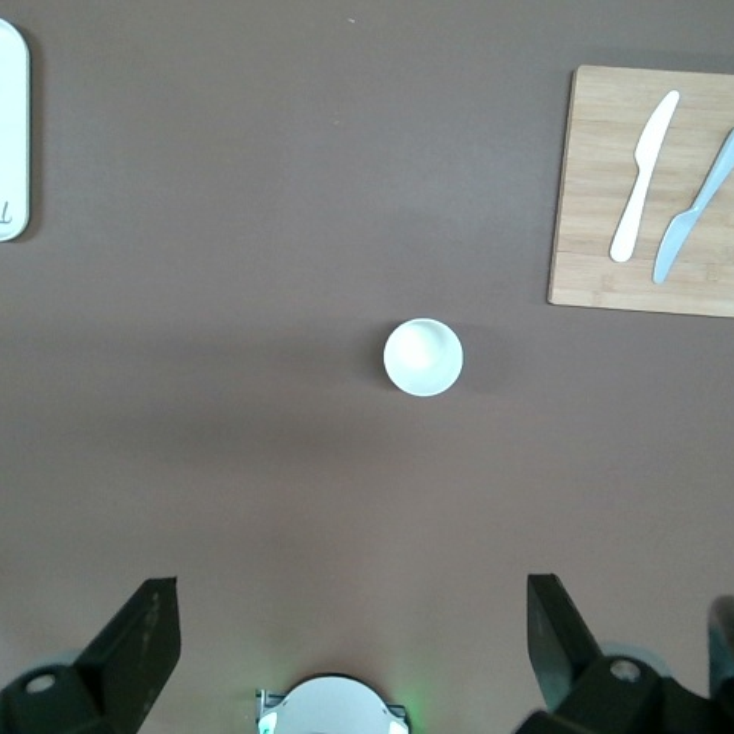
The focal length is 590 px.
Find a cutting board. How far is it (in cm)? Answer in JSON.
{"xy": [733, 260], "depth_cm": 61.9}
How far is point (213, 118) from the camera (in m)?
0.614
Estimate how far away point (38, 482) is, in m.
0.697
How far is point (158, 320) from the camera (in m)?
0.656
